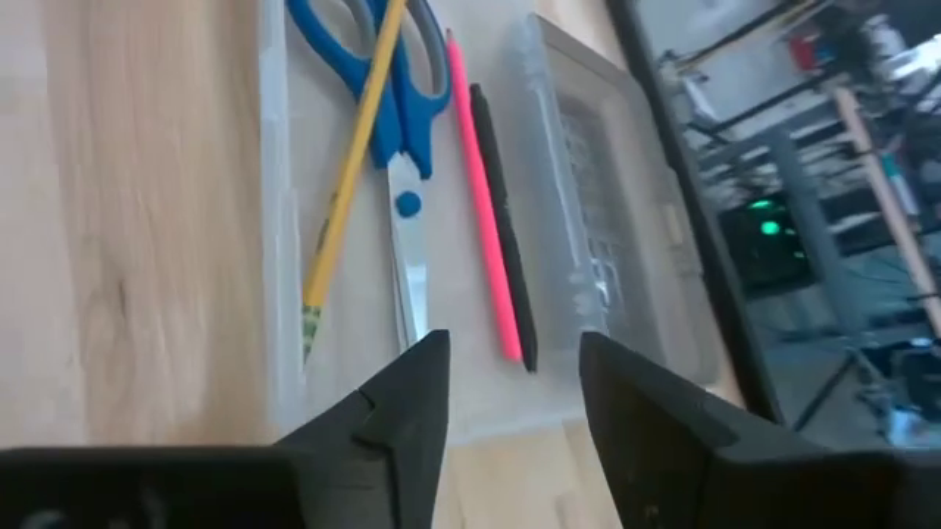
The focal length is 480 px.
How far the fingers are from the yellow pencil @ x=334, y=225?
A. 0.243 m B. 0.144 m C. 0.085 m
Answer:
C
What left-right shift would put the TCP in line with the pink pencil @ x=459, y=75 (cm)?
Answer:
1.8 cm left
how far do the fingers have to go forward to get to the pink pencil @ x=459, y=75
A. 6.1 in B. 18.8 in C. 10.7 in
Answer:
A
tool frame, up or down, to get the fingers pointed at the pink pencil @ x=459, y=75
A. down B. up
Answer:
B
